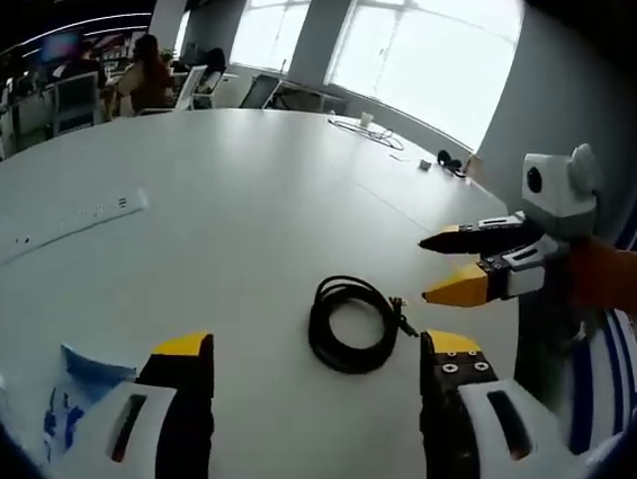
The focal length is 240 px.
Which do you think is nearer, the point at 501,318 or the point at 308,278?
the point at 308,278

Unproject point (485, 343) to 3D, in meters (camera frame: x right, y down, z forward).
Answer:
(0.255, 0.161, 0.271)

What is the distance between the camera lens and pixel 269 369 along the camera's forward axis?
0.188 metres

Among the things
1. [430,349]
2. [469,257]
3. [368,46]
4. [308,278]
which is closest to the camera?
[430,349]

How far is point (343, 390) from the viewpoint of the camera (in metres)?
0.189

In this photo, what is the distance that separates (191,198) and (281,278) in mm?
201

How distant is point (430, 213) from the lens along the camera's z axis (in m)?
0.567

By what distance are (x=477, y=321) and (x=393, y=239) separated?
0.694ft

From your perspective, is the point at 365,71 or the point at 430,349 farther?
the point at 365,71

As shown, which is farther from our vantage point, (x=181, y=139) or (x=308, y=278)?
(x=181, y=139)

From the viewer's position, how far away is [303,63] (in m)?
2.283

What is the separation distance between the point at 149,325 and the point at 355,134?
3.585 ft

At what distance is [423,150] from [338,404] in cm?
155.9

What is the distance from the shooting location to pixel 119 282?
189mm

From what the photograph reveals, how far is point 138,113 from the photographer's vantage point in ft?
4.084

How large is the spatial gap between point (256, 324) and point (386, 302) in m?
0.154

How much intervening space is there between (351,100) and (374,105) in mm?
268

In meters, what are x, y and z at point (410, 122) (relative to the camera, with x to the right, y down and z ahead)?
(0.830, -1.047, 1.837)

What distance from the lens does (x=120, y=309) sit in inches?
6.68

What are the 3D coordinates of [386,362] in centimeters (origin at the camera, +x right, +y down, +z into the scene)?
(7.3, 13.2, 22.3)

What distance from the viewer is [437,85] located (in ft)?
5.151

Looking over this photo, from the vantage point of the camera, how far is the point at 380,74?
73.54 inches

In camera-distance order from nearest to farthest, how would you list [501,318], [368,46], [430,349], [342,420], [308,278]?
[430,349], [342,420], [308,278], [501,318], [368,46]
